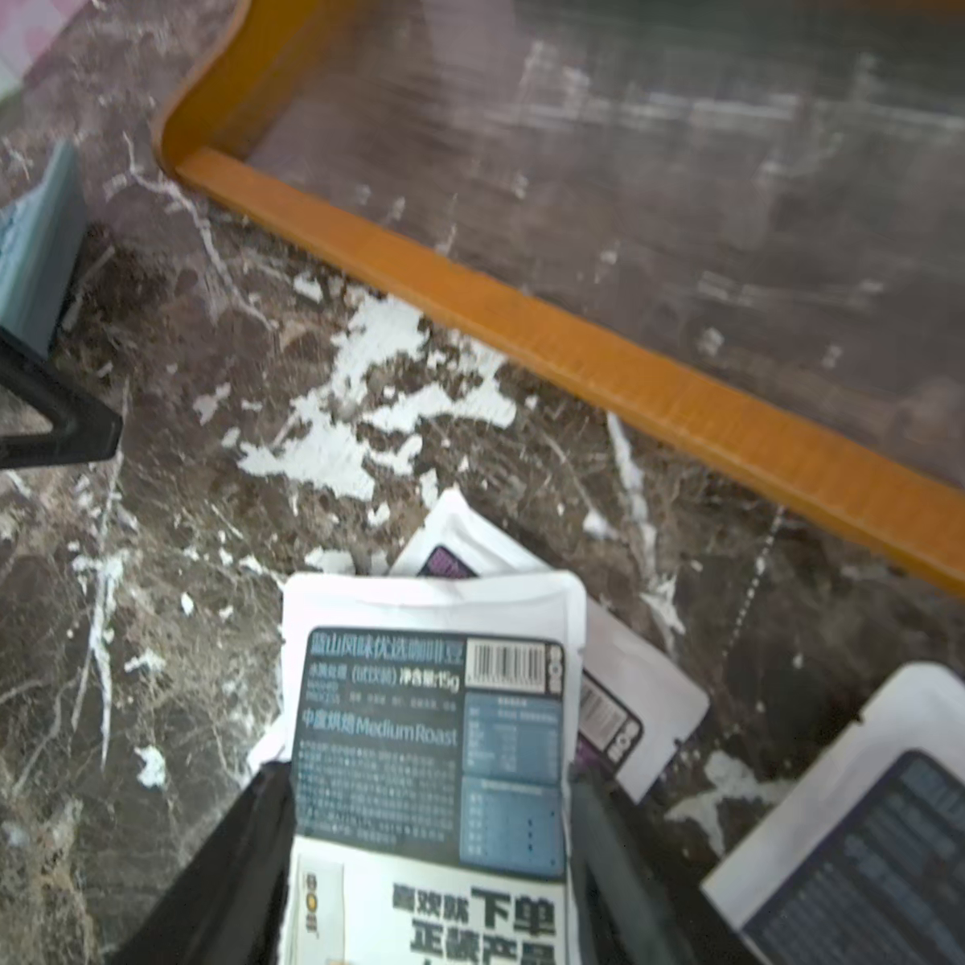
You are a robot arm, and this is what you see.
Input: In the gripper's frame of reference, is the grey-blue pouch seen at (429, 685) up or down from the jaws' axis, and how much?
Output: down: 2.8 centimeters
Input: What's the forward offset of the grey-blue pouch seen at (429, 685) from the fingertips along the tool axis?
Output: 5.1 centimeters
